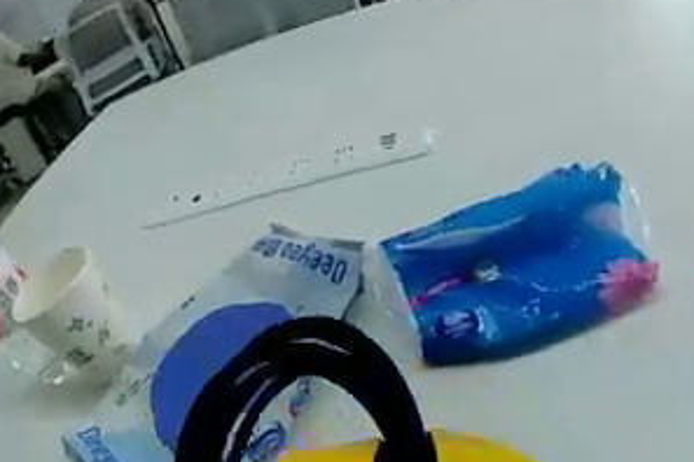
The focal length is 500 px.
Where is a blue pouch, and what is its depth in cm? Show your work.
Location: (522, 262)
Edges: (491, 200), (550, 344)
Size in pixels = √((550 − 491)² + (344 − 200)²) = 156 px
Real size ≈ 8.4 cm
Depth = focal length × real size ÷ size in pixels = 500 × 8.4 ÷ 156 = 26.9 cm
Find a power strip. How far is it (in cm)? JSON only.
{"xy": [297, 176], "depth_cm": 46.1}
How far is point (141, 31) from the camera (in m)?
2.858
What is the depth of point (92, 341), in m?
0.282
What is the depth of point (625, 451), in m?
0.188
